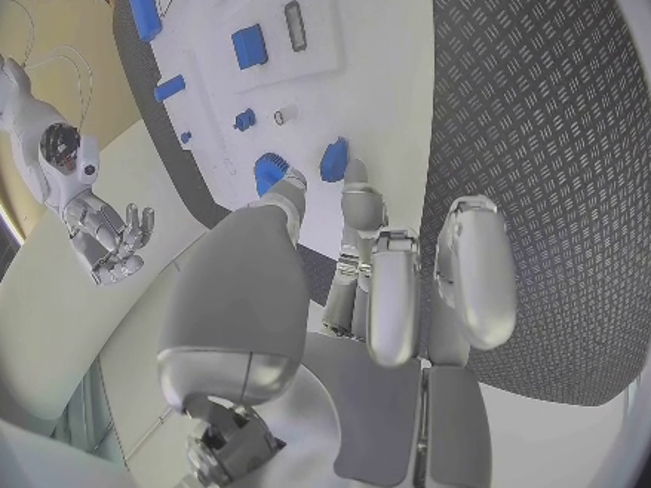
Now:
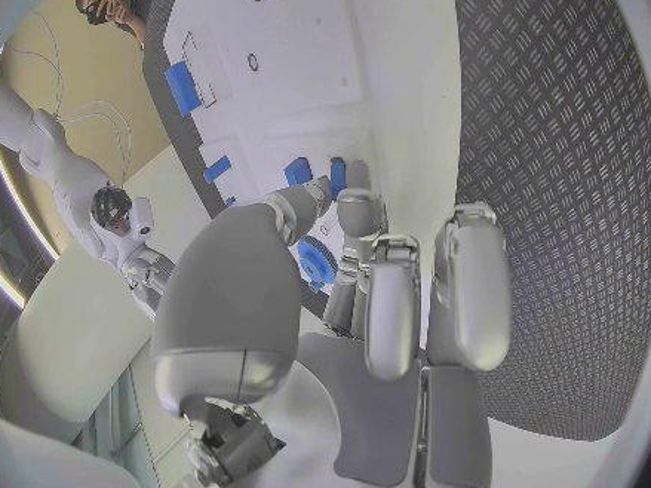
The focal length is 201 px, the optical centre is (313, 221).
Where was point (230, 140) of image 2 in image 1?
[186, 55]
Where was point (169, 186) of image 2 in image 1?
[137, 162]
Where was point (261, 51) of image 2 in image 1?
out of view
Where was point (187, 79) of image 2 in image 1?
[150, 0]
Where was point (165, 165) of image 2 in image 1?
[133, 140]
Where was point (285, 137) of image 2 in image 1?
[238, 14]
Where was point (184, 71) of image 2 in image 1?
out of view
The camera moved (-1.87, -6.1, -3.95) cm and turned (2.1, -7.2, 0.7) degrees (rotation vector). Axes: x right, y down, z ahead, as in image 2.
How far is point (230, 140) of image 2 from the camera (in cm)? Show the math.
Same point in image 1: (186, 55)
Lens distortion: too large to triangulate
Depth by eye ≈ 22.7 cm
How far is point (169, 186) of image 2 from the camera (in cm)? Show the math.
Same point in image 1: (137, 162)
Lens distortion: too large to triangulate
Depth by eye ≈ 120.1 cm
